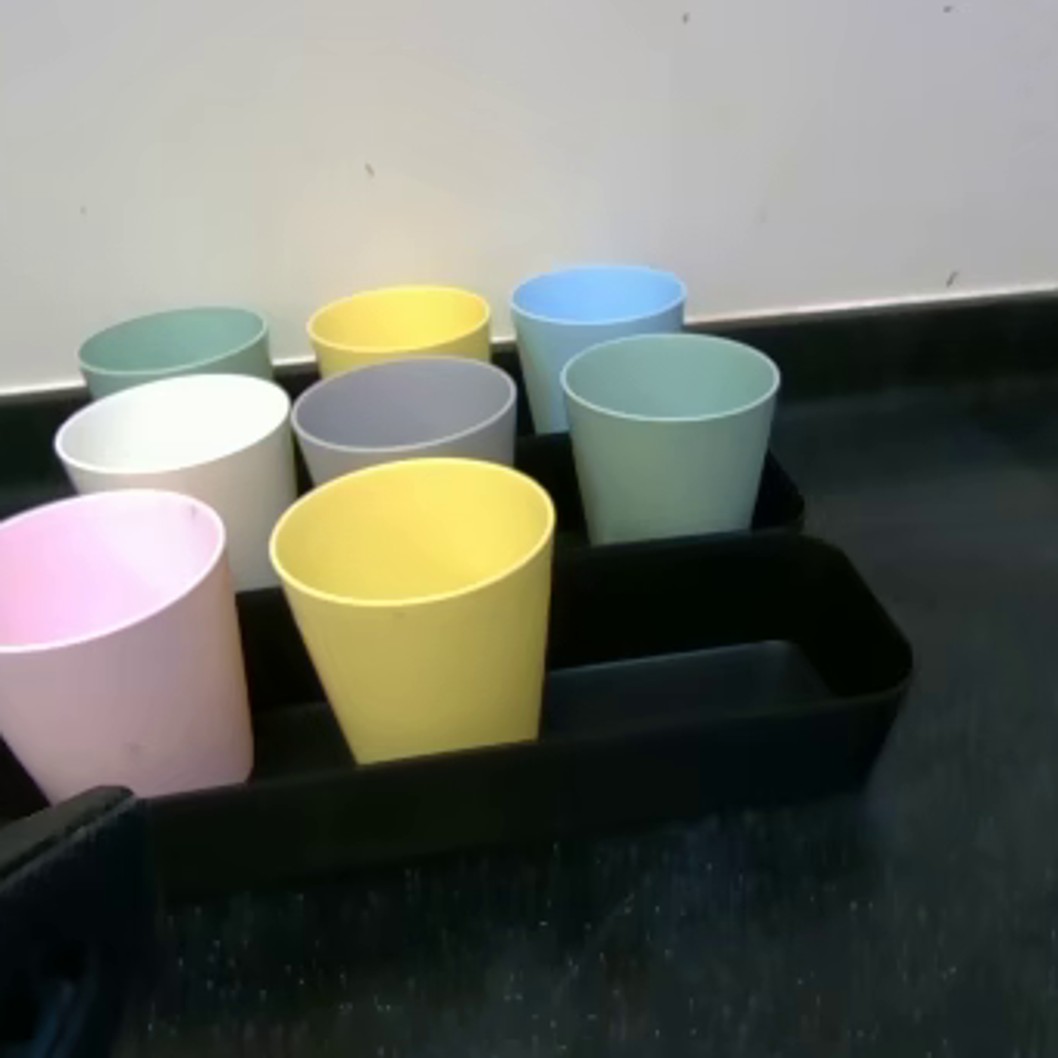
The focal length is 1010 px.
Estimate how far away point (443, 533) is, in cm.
29.0
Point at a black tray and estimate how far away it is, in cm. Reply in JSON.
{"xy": [728, 654], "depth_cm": 34.5}
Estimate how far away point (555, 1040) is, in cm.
23.5
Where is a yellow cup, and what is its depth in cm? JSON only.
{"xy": [409, 546], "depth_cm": 29.0}
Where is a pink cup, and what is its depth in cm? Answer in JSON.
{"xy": [81, 601], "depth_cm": 28.5}
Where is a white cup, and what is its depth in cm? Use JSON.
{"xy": [184, 434], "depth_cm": 35.5}
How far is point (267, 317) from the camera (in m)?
0.451
